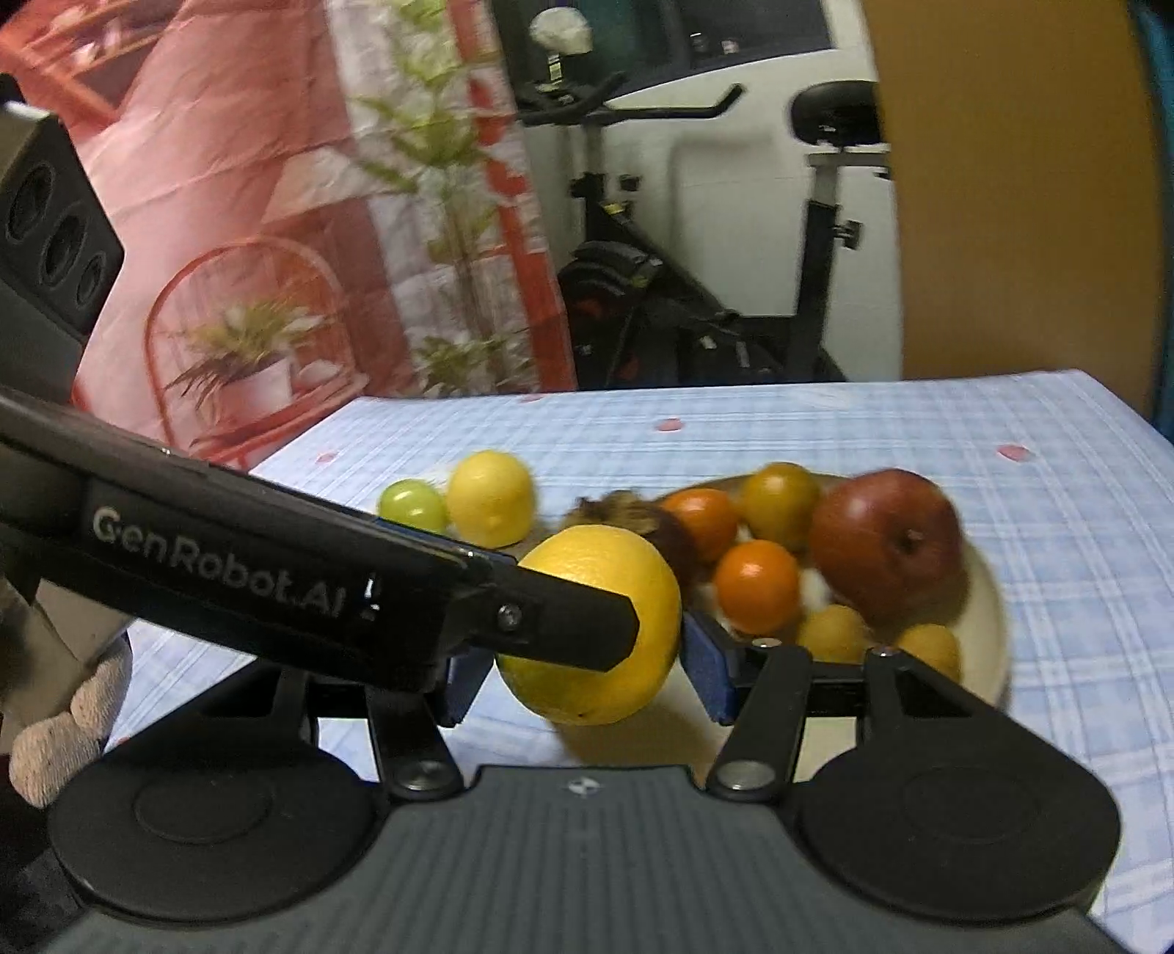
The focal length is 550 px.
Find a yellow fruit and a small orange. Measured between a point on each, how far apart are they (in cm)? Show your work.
Yellow fruit: at (491, 488), depth: about 30.4 cm
Small orange: at (756, 577), depth: about 20.6 cm
Gap in the image plane: about 12.4 cm
Depth gap = 30.4 - 20.6 = 9.8 cm
Distance = sqrt(gap in the image plane^2 + depth gap^2) = sqrt(12.4^2 + 9.8^2) = 15.8 cm
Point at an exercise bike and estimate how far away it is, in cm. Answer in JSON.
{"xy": [646, 326], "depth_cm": 125.9}
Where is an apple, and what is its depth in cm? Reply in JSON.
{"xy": [886, 534], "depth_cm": 18.4}
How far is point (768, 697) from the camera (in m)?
0.077
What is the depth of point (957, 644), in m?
0.160
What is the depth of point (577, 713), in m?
0.123
